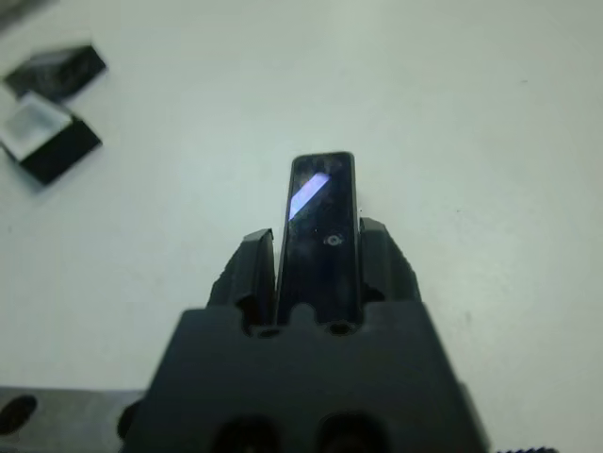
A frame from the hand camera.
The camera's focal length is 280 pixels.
Out of the surface at column 146, row 338 and the surface at column 27, row 269, which is closer in?
The surface at column 146, row 338.
What's the camera depth reading for the surface at column 459, row 66, in centimetres?
16.8 cm.
How far does the camera sit from the surface at column 498, row 146, in centimetres?
13.5 cm.
So how far away from us is the surface at column 69, row 16 in this picture, in centimetres?
44.8 cm.
Distance of the surface at column 78, row 205 from the lens, in centimetres?
18.0 cm.
What's the distance from my viewpoint to the surface at column 373, row 82, in centimetres?
17.9 cm.
